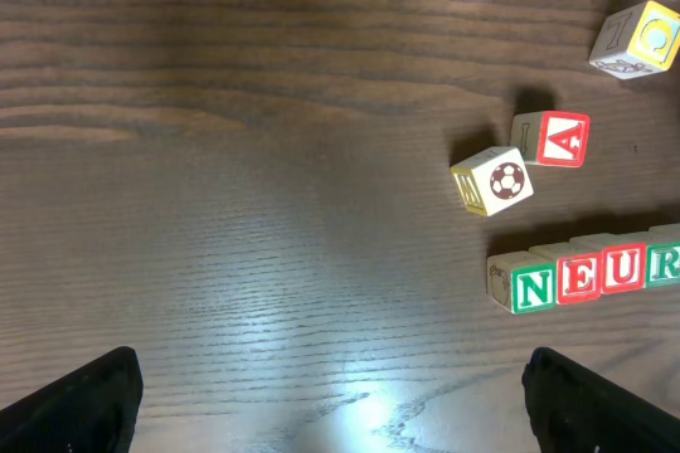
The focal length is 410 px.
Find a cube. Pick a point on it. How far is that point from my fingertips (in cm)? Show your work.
Where the fingertips would meet: at (325, 372), depth ≈ 9.5 cm
Cube: at (641, 37), depth ≈ 22.7 cm
Ahead = object depth − fingertip depth = 22.7 − 9.5 = 13.2 cm
Right of the fingertips ≈ 17.6 cm
Down from the fingertips ≈ -14.1 cm
Total distance = √(ahead² + right² + down²) = √(13.2² + 17.6² + (-14.1)²) = 26.1 cm
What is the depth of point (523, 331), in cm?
28.4
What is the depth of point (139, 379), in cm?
9.9
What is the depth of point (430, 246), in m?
0.265
